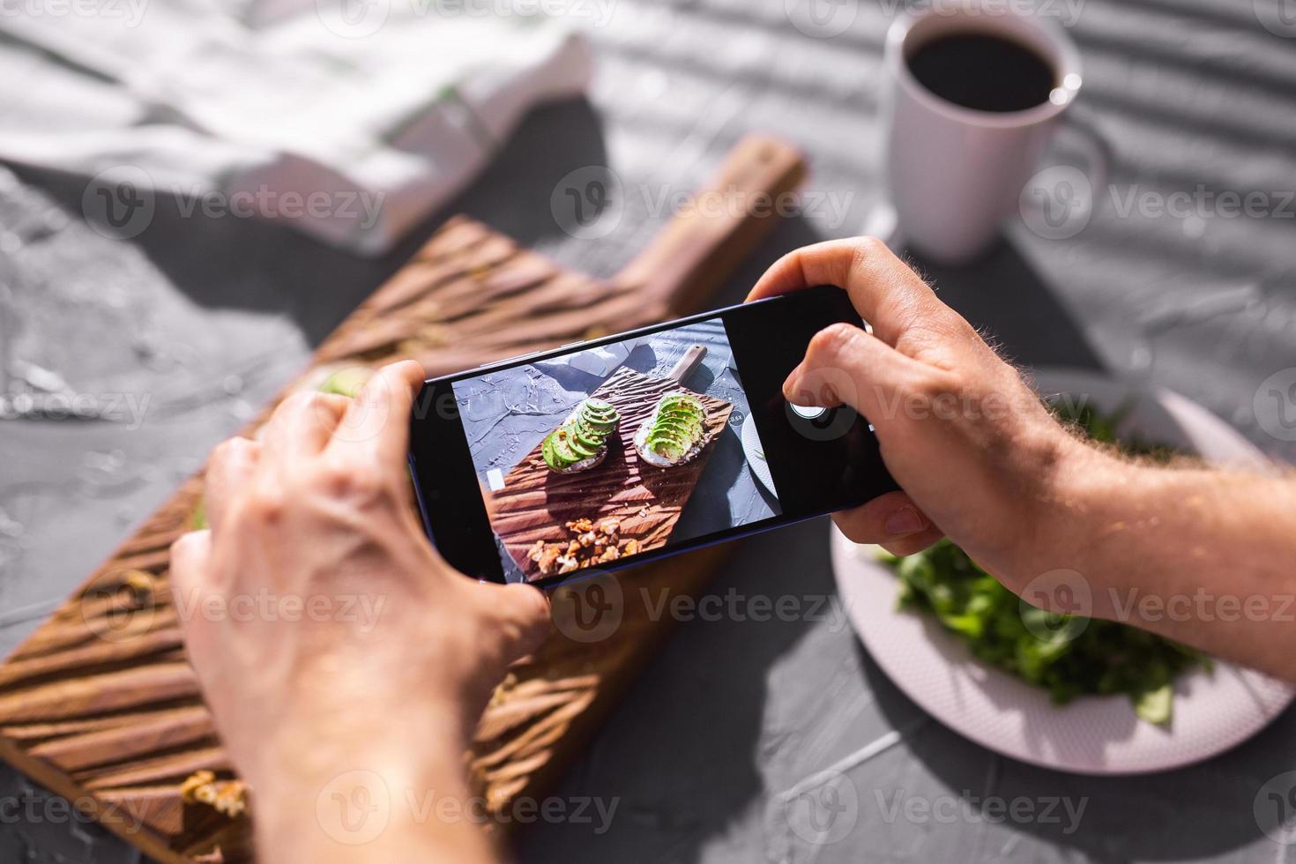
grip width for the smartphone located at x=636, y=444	7.1 cm
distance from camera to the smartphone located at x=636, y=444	41.6 cm
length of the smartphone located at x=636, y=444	13.8 cm
